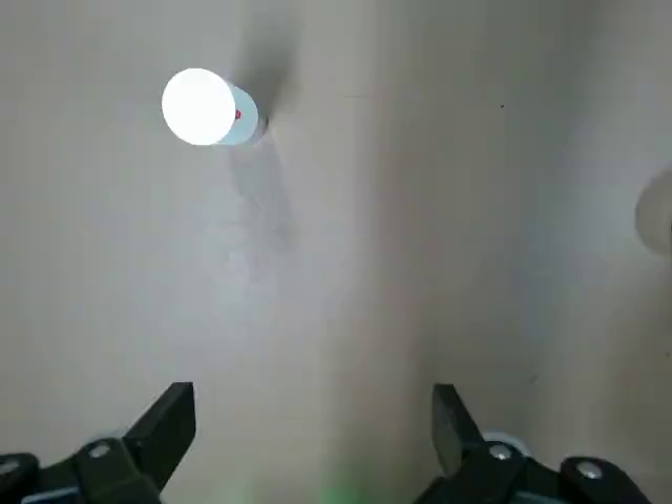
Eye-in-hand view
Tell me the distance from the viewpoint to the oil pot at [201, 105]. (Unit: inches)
12.8 in.
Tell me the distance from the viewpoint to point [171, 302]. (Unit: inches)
22.0 in.
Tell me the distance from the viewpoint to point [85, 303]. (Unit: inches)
21.9 in.
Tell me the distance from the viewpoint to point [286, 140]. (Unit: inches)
19.9 in.
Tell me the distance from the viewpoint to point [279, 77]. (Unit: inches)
19.1 in.
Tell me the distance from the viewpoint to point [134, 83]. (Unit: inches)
19.0 in.
